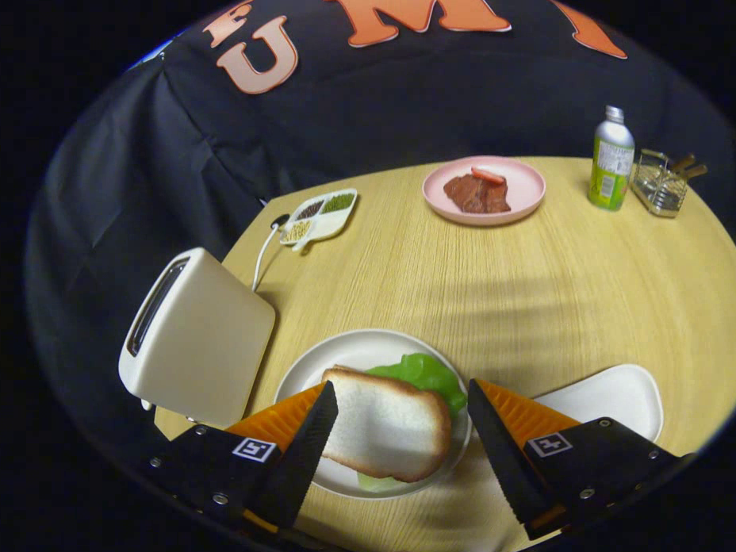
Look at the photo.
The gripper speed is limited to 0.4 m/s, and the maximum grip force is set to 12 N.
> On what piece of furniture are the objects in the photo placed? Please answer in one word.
Table
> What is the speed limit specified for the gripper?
0.4 m/s
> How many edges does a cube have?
A cube has twelve edges.
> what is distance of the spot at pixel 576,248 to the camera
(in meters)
That's 0.250 meters.
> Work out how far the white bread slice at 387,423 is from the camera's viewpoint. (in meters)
0.180 meters.
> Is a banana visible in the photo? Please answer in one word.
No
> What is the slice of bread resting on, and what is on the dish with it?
The slice of bread is on a round white plate, together with a green leafy item.
